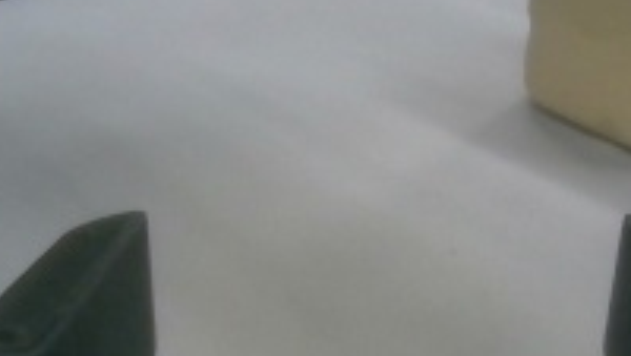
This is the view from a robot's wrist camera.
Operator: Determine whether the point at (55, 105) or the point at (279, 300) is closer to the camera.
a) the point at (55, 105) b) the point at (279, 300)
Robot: b) the point at (279, 300)
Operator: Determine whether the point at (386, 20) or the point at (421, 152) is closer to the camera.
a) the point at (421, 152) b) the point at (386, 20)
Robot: a) the point at (421, 152)
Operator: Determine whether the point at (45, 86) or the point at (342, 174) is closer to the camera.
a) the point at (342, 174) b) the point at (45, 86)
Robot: a) the point at (342, 174)
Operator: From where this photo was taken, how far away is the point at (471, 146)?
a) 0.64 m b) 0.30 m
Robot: b) 0.30 m
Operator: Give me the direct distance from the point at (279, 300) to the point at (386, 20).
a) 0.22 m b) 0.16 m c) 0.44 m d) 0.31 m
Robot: a) 0.22 m
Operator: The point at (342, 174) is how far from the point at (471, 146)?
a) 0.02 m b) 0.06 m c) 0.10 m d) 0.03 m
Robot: b) 0.06 m
